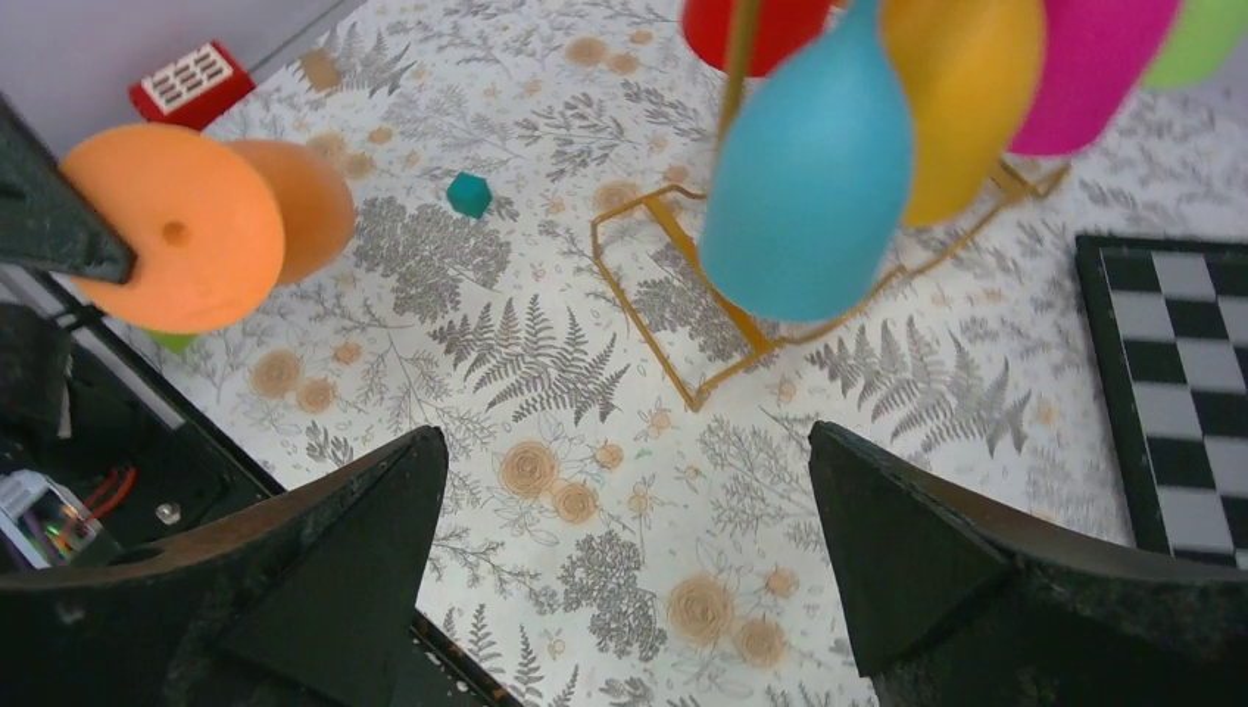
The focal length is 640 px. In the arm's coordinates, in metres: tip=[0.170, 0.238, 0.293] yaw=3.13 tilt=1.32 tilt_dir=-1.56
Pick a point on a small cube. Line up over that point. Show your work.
Small cube: at (470, 198)
Spot straight below the gripper: (662, 581)
Offset right in the image: about -0.149 m
Offset up in the image: about 0.293 m
Image right, in the arm's axes = (cos(yaw), sin(yaw)) = (cos(3.13), sin(3.13)) = (-1.000, 0.012)
Image up, in the arm's axes = (-sin(yaw), cos(yaw)) = (-0.012, -1.000)
Move = offset right * image right + offset up * image up = -0.149 * (-1.000, 0.012) + 0.293 * (-0.012, -1.000) = (0.145, -0.295) m
Target = tip + move = (0.170, 0.238) + (0.145, -0.295) = (0.315, -0.057) m
Length of the move = sqrt(0.145^2 + (-0.295)^2) = 0.329 m
Lined up to begin with (within 0.02 m)? 0.329 >= 0.02, so no
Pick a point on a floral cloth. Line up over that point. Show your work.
Floral cloth: at (630, 585)
Spot straight below the gripper: (662, 581)
Offset right in the image: about -0.021 m
Offset up in the image: about -0.002 m
Image right, in the arm's axes = (cos(yaw), sin(yaw)) = (cos(3.13), sin(3.13)) = (-1.000, 0.012)
Image up, in the arm's axes = (-sin(yaw), cos(yaw)) = (-0.012, -1.000)
Move = offset right * image right + offset up * image up = -0.021 * (-1.000, 0.012) + (-0.002) * (-0.012, -1.000) = (0.021, 0.002) m
Target = tip + move = (0.170, 0.238) + (0.021, 0.002) = (0.191, 0.240) m
Length of the move = sqrt(0.021^2 + 0.002^2) = 0.021 m
Lined up to begin with (within 0.02 m)? 0.021 >= 0.02, so no
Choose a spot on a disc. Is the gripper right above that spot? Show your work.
Disc: at (184, 199)
Spot straight below the gripper: (662, 581)
Offset right in the image: about -0.164 m
Offset up in the image: about 0.103 m
Image right, in the arm's axes = (cos(yaw), sin(yaw)) = (cos(3.13), sin(3.13)) = (-1.000, 0.012)
Image up, in the arm's axes = (-sin(yaw), cos(yaw)) = (-0.012, -1.000)
Move = offset right * image right + offset up * image up = -0.164 * (-1.000, 0.012) + 0.103 * (-0.012, -1.000) = (0.163, -0.105) m
Target = tip + move = (0.170, 0.238) + (0.163, -0.105) = (0.333, 0.133) m
Length of the move = sqrt(0.163^2 + (-0.105)^2) = 0.194 m
Lined up (within 0.02 m)? 0.194 >= 0.02, so no
